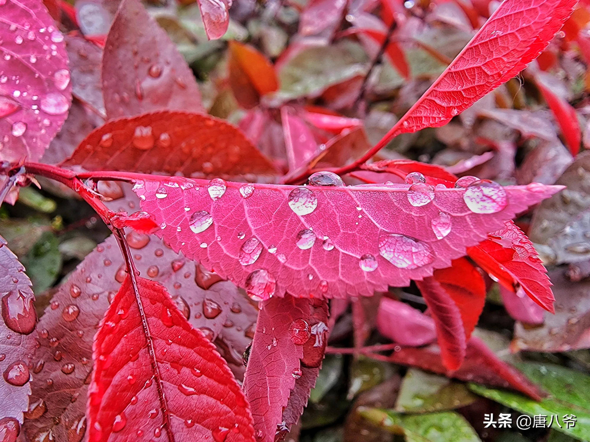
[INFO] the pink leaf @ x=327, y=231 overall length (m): 0.05
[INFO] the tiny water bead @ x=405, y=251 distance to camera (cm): 6
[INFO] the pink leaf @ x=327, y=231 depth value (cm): 6
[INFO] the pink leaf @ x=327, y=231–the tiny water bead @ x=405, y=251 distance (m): 0.01
